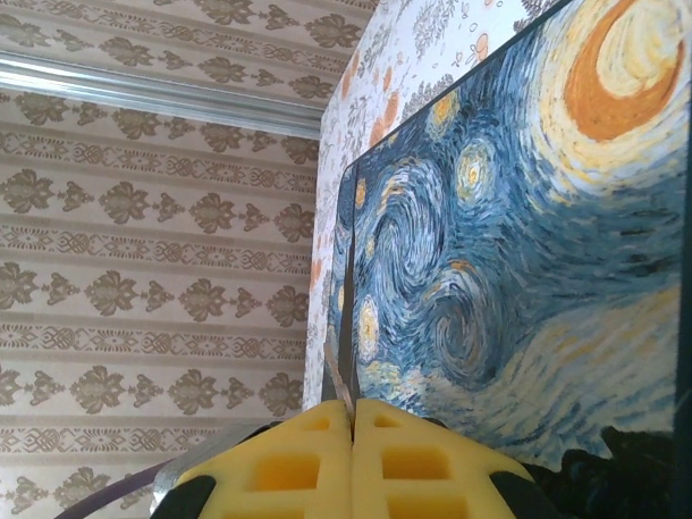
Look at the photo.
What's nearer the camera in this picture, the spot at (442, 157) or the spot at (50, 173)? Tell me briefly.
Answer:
the spot at (442, 157)
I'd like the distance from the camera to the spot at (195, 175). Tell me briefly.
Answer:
28.6 inches.
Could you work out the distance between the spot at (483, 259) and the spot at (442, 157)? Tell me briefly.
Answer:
Roughly 1.3 inches in a straight line.
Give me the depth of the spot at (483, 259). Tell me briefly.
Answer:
3.7 inches.
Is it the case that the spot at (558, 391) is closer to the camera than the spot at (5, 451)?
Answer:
yes
